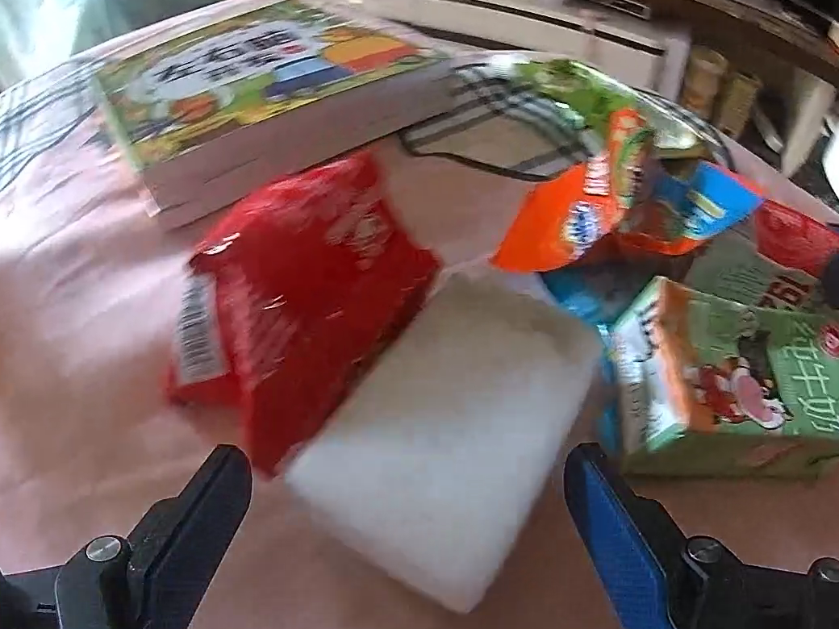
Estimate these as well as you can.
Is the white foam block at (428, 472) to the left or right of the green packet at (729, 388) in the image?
left
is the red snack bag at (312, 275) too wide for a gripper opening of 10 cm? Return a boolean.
False
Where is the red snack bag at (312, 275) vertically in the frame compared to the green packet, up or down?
up
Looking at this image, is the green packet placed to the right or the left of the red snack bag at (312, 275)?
right
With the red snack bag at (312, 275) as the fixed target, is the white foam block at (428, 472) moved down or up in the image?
up
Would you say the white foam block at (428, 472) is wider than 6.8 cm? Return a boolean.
False
